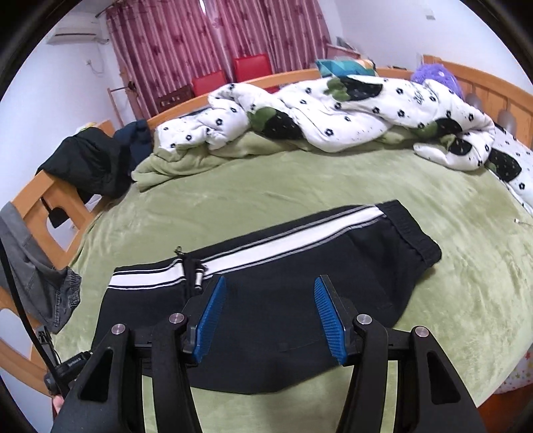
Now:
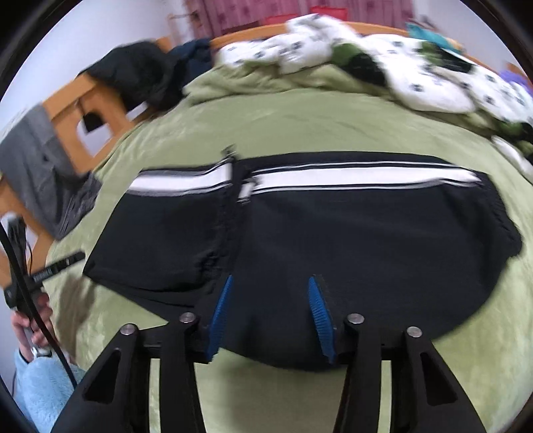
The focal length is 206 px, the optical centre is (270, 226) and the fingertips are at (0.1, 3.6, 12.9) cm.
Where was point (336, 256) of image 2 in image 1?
[269, 314]
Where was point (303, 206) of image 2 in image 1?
[240, 282]
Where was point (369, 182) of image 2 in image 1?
[287, 249]
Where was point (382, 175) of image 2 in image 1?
[297, 240]
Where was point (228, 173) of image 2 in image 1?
[181, 270]
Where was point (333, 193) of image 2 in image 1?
[260, 266]
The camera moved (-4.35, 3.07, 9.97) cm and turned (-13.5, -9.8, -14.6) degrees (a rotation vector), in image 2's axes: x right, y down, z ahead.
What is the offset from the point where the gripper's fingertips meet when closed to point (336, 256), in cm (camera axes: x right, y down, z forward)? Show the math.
In image 1: (269, 314)
Lens distortion: too large to triangulate
Depth by eye ~ 19.4 cm
Right of the camera ~ 6.6 cm
Down from the camera ~ 3.0 cm
From the fingertips = (right, down, depth) - fingertips = (6.6, 3.0, 19.4) - (0.1, 3.6, 12.9) = (6.5, -0.6, 6.5) cm
If I closed now, would that point be between the fingertips? no
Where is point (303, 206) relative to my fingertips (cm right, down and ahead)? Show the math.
In image 1: (240, 282)
Lens distortion: too large to triangulate
Depth by eye ~ 23.7 cm
Right of the camera = (x - centre x) * depth / focal length = (303 - 270) * 23.7 / 206 = 3.8 cm
Down from the camera = (y - centre y) * depth / focal length = (206 - 226) * 23.7 / 206 = -2.3 cm
From the fingertips = (right, down, depth) - fingertips = (3.8, -2.3, 23.7) - (0.1, 3.6, 12.9) = (3.7, -5.9, 10.8) cm
If I closed now, would that point be between the fingertips? no
